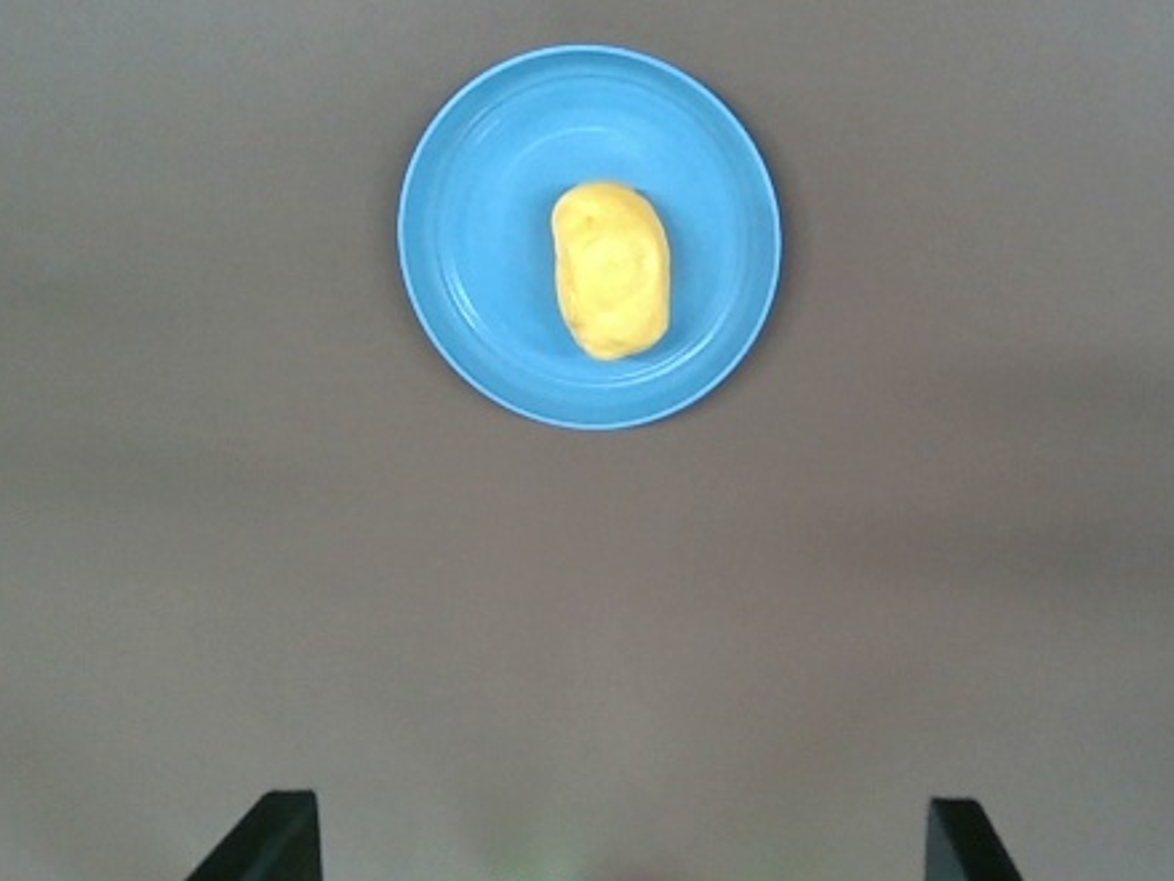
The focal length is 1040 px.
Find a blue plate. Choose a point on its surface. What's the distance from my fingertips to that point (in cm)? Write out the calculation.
Where the fingertips would meet: pixel (632, 820), depth ≈ 16.4 cm
Blue plate: pixel (561, 118), depth ≈ 53.2 cm
Forward = object depth - fingertip depth = 53.2 - 16.4 = 36.8 cm
Right of the fingertips ≈ -6.1 cm
Down from the fingertips ≈ -22.8 cm
Distance = sqrt(forward^2 + right^2 + down^2) = sqrt(36.8^2 + (-6.1)^2 + (-22.8)^2) = 43.7 cm
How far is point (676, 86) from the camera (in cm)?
51.8
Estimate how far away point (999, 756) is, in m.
0.66
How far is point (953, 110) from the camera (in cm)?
53.4
